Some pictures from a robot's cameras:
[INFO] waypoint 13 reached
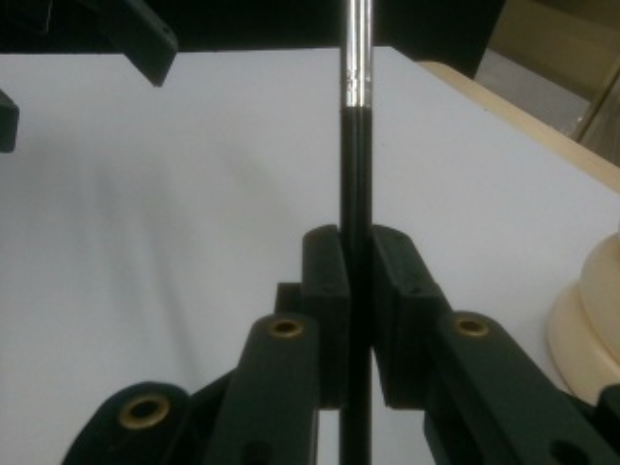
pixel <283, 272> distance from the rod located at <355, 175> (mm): 161
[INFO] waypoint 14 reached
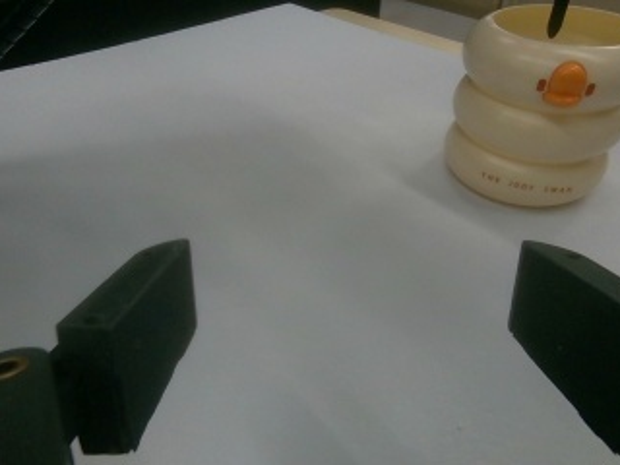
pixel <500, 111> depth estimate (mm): 239
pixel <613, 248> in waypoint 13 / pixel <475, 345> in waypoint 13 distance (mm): 169
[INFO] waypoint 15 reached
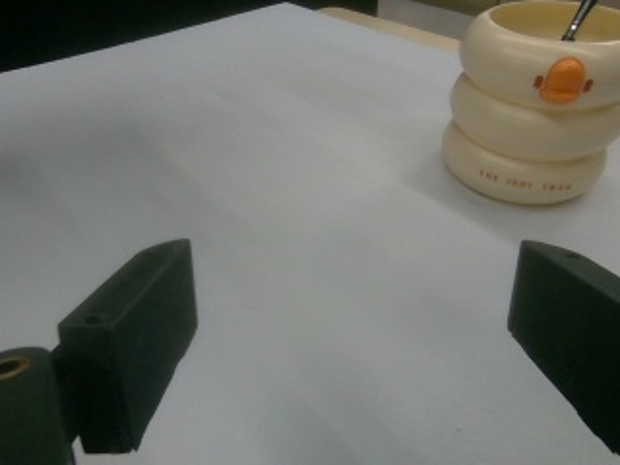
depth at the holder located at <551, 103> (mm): 218
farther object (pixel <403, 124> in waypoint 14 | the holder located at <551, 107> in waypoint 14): pixel <403, 124> in waypoint 14
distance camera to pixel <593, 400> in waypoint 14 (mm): 77
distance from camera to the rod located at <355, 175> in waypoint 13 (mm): 87
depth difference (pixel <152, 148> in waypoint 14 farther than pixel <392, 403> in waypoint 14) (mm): 164
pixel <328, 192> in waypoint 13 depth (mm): 306
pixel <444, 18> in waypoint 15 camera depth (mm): 1624
